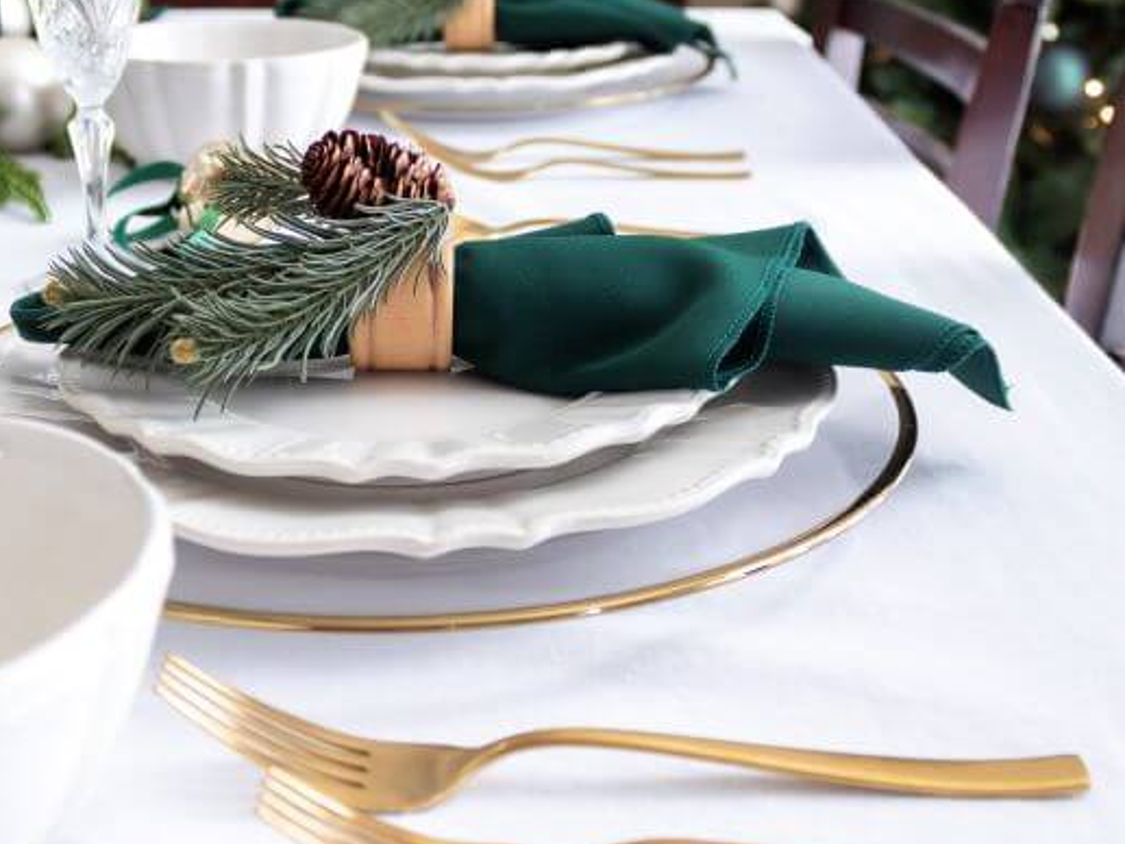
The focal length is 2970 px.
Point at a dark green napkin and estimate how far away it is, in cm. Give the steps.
Position in the image: (673, 312)
Opposite edges: (20, 303), (986, 346)
Size in the image = √((986 − 20)² + (346 − 303)²) = 967 px
True size ≈ 33.5 cm
Depth = focal length × true size / size in the image = 2970 × 33.5 / 967 = 102.9 cm
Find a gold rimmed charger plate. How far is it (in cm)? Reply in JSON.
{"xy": [529, 612], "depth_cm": 89.1}
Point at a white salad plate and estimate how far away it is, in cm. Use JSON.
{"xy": [442, 507], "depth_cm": 93.0}
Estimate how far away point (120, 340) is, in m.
1.01
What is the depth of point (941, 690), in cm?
86.7
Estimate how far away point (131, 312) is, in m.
1.01
